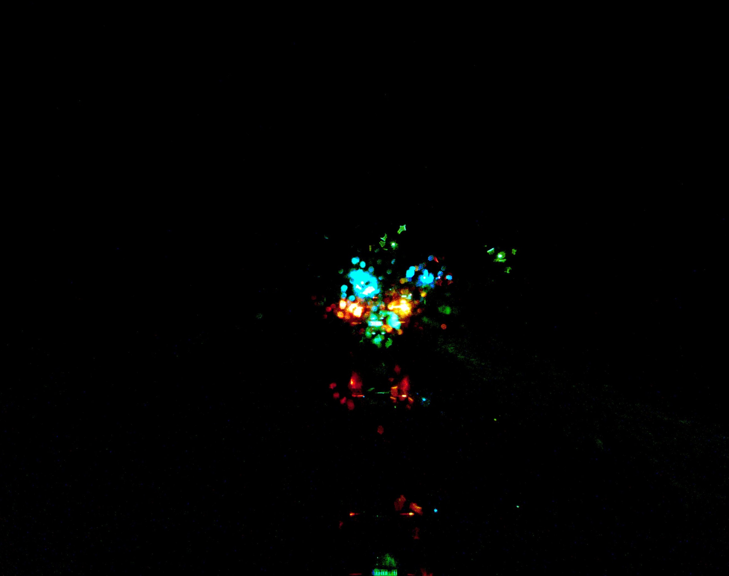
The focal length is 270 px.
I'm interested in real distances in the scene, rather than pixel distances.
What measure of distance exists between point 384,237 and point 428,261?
25.3 meters

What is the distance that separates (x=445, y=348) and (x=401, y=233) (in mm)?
45238

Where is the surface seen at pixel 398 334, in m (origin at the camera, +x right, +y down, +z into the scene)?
(0.79, 1.27, 7.32)

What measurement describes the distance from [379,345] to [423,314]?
8.07 m

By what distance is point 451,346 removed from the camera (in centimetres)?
668

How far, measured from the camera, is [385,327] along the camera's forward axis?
24.0 ft

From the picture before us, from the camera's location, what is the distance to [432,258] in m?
25.2

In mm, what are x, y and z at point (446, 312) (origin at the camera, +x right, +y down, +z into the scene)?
(3802, 1250, 13470)

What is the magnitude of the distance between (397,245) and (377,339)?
41992 mm

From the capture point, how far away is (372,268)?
4884cm

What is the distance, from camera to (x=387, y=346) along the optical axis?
7249 mm

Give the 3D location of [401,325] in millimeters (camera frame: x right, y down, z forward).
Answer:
(867, 1044, 7358)

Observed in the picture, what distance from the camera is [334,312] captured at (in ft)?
63.8

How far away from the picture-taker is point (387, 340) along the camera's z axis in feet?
25.9

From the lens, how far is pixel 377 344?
285 inches

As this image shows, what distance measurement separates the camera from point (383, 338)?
729 centimetres
